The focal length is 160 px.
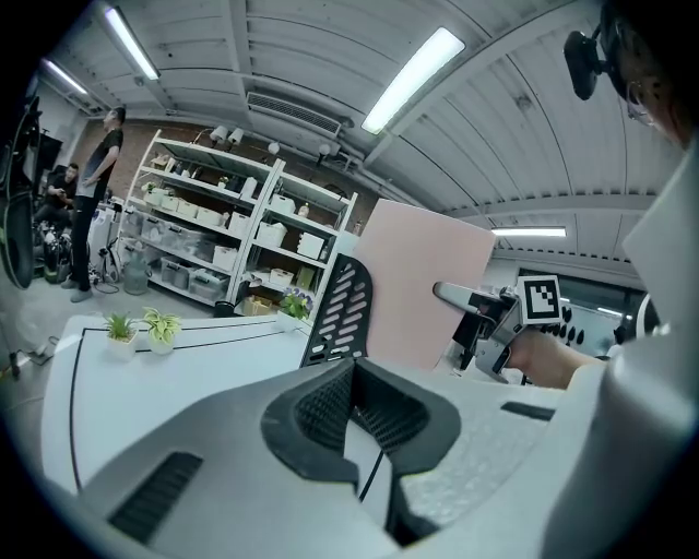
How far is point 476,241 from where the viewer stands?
0.794ft

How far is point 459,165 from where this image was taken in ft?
5.660

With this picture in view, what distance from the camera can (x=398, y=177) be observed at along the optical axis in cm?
259.7

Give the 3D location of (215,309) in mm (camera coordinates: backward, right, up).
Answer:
(-1503, -1487, -337)

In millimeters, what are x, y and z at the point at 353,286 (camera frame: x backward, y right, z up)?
(-321, 4, -15)

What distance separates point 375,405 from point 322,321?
0.906ft

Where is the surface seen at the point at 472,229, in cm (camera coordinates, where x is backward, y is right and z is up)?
(-24.6, 21.3, 8.7)

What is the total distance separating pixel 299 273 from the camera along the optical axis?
213.5cm

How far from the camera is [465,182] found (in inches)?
77.83

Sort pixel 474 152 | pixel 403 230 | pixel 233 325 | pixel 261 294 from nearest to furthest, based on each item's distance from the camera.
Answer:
pixel 403 230
pixel 233 325
pixel 474 152
pixel 261 294

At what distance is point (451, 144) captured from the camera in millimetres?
1467

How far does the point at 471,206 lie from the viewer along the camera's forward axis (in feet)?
8.002

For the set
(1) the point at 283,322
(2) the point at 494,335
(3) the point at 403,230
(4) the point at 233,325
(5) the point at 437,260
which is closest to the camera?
(2) the point at 494,335

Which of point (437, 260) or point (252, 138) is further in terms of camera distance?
point (252, 138)

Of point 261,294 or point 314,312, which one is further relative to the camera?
point 261,294

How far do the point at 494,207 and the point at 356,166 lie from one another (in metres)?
2.271

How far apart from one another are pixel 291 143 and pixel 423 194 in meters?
2.476

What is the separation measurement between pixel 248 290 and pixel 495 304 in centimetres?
261.1

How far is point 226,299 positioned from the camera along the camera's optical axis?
5.459 feet

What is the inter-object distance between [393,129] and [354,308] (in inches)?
82.32

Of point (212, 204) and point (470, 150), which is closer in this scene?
point (470, 150)

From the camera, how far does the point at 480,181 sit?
70.78 inches

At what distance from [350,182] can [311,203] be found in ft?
2.480
